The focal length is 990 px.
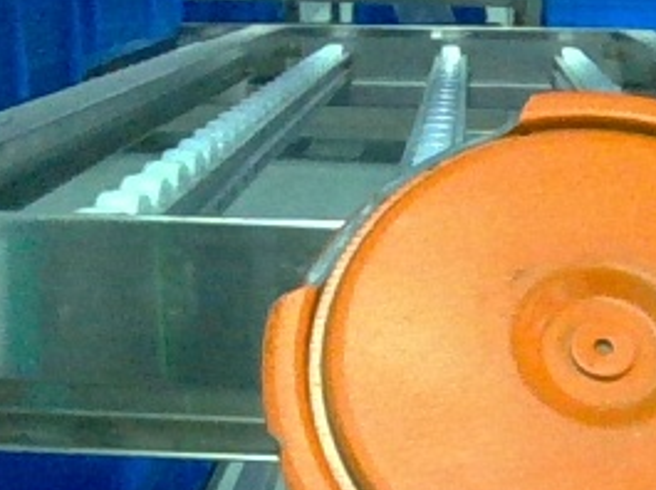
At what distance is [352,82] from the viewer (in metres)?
1.214

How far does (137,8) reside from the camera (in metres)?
1.079

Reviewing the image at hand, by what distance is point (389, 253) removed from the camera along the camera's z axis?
0.225 ft

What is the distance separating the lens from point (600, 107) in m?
0.072

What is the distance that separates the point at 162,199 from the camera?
1.808 feet

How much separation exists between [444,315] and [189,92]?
0.850m

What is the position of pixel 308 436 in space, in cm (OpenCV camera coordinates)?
(-0.1, 1.3, 6.4)

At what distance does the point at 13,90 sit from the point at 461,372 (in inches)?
27.94

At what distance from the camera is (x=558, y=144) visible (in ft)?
0.234

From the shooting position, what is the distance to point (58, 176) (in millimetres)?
620

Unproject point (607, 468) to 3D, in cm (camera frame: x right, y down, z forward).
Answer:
(1.7, 1.4, 5.9)

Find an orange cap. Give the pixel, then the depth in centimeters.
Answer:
[612,426], 6.0 centimeters

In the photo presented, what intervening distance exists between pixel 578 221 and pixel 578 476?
0.059ft

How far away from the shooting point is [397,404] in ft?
0.207
